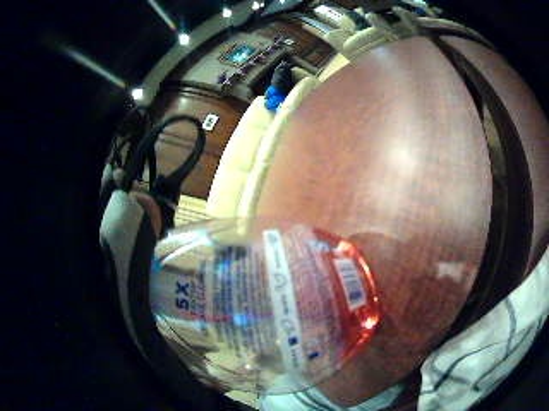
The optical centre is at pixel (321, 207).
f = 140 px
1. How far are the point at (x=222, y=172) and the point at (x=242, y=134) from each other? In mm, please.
290 millimeters
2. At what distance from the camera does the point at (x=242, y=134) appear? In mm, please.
772 millimeters
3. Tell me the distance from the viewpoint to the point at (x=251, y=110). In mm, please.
795 millimeters
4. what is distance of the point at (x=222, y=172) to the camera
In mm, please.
753 millimeters
